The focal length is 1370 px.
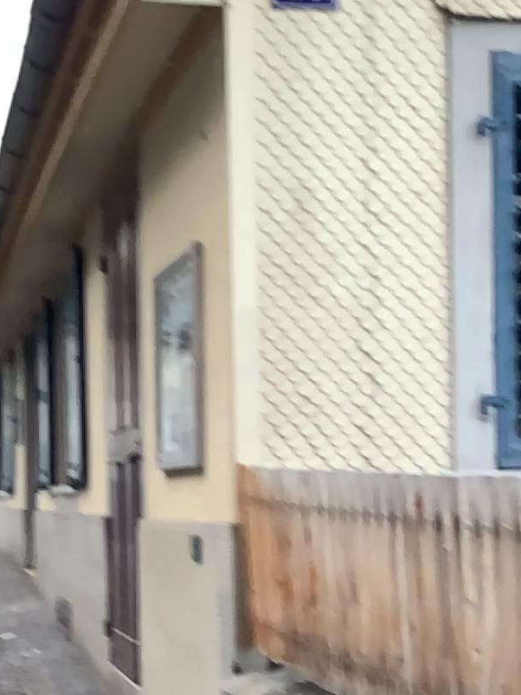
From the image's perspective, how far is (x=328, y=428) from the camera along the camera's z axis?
162 inches

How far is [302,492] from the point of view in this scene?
10.4 feet

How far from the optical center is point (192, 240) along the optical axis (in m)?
4.53

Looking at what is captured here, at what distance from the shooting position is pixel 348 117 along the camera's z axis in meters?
4.27

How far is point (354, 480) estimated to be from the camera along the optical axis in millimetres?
2954

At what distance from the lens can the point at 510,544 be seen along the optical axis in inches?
90.3

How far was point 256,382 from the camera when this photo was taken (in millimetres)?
4089
